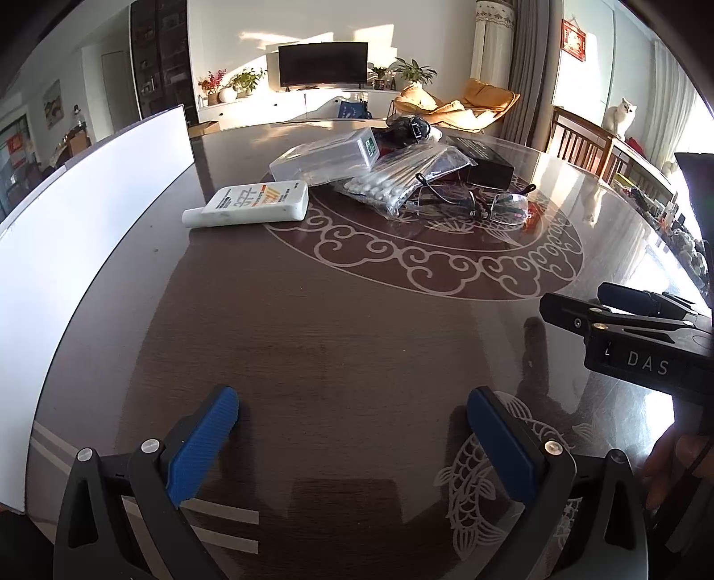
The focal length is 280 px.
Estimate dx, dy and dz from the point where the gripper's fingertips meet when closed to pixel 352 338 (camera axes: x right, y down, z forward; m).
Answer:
(0.001, -0.020, 0.009)

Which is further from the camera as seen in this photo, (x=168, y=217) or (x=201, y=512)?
(x=168, y=217)

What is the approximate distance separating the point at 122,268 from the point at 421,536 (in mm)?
277

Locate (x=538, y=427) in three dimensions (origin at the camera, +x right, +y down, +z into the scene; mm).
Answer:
(93, 58, 104)

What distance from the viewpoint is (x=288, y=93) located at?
2010 mm

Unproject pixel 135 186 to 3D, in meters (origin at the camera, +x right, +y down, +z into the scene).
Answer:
(-0.238, -0.137, 0.213)

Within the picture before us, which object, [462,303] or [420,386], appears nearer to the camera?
[420,386]

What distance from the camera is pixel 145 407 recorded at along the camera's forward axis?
0.11 metres

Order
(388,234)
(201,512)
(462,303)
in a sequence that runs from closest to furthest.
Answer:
(201,512), (462,303), (388,234)

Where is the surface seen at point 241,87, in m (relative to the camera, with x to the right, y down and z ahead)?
(-1.114, -2.268, 1.963)

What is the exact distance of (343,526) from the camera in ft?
0.27

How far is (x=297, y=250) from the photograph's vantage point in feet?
0.60

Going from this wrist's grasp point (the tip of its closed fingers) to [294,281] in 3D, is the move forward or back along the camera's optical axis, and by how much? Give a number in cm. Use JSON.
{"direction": "forward", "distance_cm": 3.4}

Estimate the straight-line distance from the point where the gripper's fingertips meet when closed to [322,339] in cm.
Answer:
2.5

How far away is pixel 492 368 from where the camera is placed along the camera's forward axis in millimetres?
128

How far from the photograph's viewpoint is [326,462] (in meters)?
0.10

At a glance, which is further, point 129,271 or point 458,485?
point 129,271

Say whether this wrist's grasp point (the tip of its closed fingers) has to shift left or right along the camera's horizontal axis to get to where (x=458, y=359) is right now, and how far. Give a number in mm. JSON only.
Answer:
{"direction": "right", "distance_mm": 55}

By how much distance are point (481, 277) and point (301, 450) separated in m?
0.15

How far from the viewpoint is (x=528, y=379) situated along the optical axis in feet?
0.40

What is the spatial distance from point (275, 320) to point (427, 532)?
0.13m

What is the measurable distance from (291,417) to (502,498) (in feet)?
0.33

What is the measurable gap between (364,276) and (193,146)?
52.0cm

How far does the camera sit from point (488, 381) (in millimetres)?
123

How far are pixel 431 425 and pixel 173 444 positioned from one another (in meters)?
0.10

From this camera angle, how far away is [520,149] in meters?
0.45

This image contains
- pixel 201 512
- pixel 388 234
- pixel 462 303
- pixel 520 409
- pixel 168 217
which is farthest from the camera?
pixel 168 217
